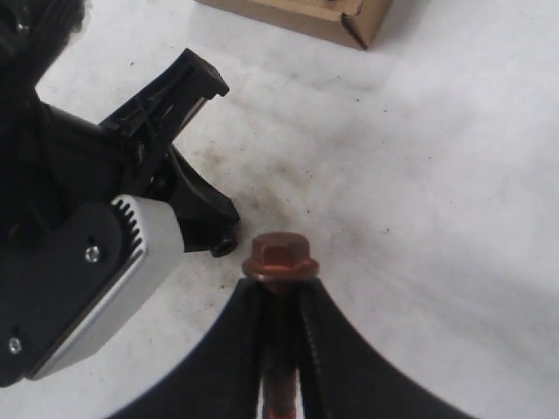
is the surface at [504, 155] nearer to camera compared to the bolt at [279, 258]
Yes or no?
No.
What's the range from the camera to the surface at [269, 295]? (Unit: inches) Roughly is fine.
About 4 inches.
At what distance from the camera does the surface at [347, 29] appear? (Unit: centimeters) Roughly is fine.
Depth: 23 centimeters.
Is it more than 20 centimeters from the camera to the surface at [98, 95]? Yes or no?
Yes.
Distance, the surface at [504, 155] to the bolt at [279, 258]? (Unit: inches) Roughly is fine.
They're about 6 inches apart.
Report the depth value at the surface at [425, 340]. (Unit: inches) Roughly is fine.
Looks like 9 inches.
